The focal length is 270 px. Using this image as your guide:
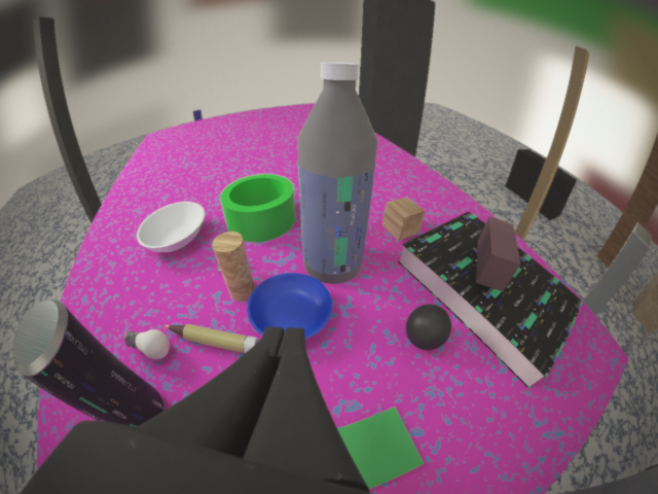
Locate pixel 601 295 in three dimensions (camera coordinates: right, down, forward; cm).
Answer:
(116.1, 20.8, 70.3)

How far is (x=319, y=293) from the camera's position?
0.873 ft

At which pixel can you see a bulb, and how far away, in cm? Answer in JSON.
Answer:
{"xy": [148, 343], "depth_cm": 19.3}

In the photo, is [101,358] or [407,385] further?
[407,385]

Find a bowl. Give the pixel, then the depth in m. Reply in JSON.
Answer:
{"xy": [290, 304], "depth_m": 0.264}

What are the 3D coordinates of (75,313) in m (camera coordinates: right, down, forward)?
(-0.328, 0.086, 0.230)

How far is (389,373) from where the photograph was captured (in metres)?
0.214

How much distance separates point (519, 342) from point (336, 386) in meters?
0.175

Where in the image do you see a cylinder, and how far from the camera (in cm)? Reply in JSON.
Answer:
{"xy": [233, 265], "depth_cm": 23.4}

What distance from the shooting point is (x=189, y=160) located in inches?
21.93

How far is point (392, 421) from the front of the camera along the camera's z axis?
178 millimetres

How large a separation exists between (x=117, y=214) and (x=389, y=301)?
488 mm

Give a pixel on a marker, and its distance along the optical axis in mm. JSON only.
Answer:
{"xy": [214, 338], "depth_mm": 218}

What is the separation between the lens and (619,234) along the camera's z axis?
1.184 metres

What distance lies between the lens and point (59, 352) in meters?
0.079

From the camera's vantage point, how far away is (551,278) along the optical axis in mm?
256

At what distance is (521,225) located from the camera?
1157 mm

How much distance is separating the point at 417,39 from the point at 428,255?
4.305 ft

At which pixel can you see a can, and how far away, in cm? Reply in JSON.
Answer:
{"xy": [80, 367], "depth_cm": 9.2}

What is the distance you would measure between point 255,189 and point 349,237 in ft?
0.657

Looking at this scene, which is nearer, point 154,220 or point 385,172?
point 154,220

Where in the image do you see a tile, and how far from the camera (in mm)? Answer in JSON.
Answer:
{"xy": [380, 447], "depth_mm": 163}

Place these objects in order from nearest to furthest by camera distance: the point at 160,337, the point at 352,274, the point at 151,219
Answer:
1. the point at 160,337
2. the point at 352,274
3. the point at 151,219
